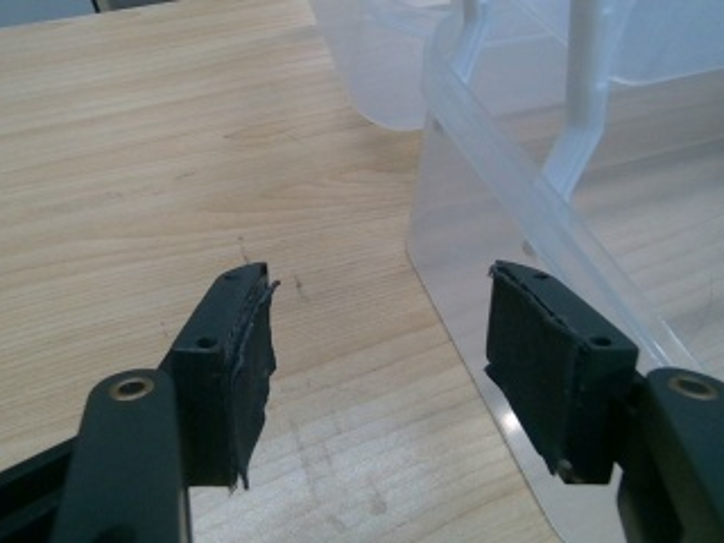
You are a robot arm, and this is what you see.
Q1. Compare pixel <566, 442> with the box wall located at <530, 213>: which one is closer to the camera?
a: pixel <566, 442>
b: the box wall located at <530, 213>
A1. a

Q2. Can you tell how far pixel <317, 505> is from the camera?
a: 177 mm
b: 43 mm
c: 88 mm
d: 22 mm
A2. a

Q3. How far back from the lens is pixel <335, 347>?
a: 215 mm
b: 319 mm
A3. a

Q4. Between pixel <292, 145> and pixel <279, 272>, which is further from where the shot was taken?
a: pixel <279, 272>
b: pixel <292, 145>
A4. b

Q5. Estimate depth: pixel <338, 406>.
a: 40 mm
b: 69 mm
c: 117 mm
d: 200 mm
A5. d

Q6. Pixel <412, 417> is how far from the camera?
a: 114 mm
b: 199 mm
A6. b

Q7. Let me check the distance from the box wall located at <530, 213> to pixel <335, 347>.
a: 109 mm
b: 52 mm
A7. a

